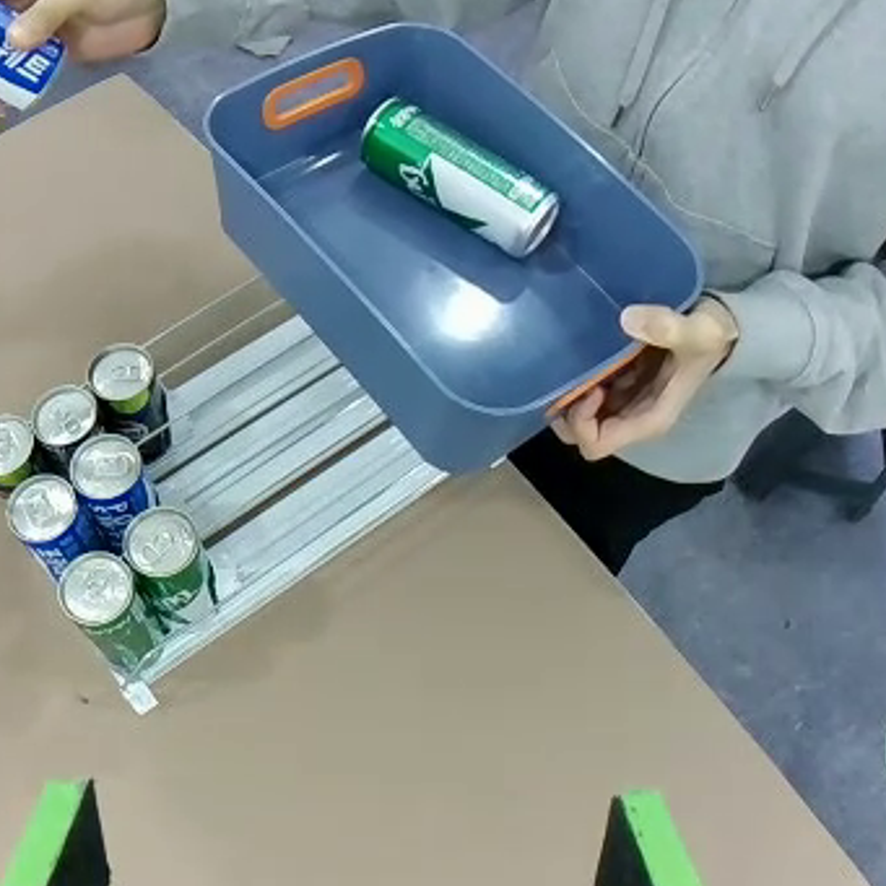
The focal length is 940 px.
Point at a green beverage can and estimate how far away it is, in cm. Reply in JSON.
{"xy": [167, 557], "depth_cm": 62.1}
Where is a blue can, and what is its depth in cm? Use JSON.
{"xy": [110, 479], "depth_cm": 64.1}
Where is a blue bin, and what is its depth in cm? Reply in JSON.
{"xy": [468, 341], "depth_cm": 58.3}
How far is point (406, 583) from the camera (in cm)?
76.3
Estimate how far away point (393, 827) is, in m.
0.690
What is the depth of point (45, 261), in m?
0.891
